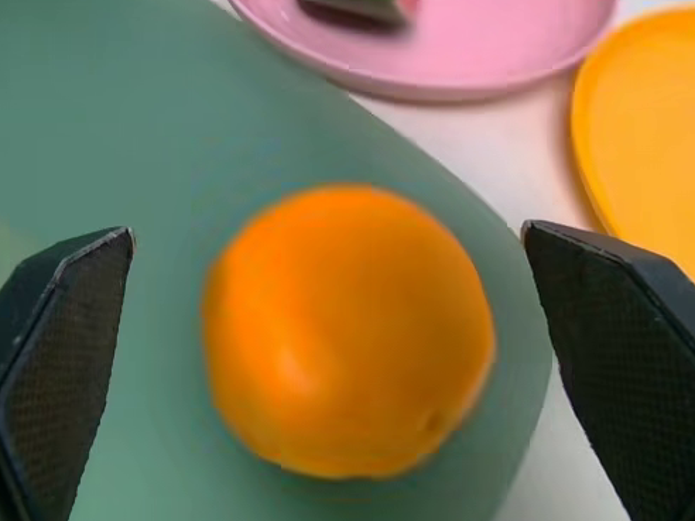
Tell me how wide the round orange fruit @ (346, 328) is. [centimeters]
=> Maybe 6.6 centimeters.
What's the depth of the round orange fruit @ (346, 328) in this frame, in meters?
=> Its depth is about 0.118 meters.
